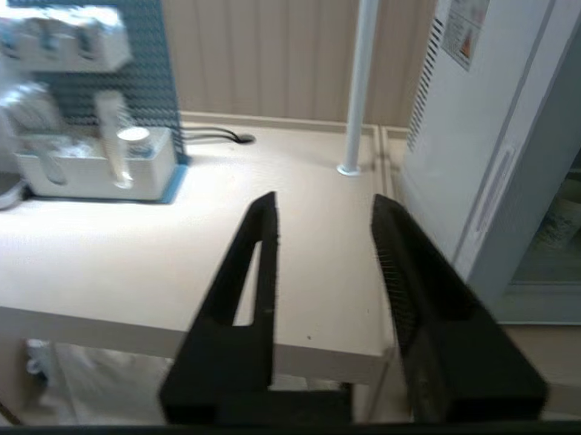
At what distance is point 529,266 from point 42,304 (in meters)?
0.75

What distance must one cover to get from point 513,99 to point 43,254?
749 mm

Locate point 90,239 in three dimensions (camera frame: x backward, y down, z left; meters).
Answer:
(-0.725, 0.041, 0.367)

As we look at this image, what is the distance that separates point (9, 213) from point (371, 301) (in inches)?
28.18

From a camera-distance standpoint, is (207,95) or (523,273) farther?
(207,95)

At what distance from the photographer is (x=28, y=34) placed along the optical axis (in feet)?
2.28

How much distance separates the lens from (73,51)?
27.81 inches

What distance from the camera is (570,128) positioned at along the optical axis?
0.39m

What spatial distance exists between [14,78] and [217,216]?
1.649 ft

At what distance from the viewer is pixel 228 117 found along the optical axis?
1.08m

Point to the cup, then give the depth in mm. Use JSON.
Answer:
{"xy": [570, 211], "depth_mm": 604}

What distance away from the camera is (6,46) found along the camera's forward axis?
716mm

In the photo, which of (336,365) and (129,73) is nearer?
(336,365)

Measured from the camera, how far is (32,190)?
81.6cm

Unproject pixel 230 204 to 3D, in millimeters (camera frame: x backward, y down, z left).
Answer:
(-812, -26, 124)

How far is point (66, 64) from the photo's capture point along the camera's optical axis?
717 millimetres

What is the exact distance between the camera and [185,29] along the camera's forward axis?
96.2 centimetres

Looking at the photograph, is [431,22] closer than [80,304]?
No
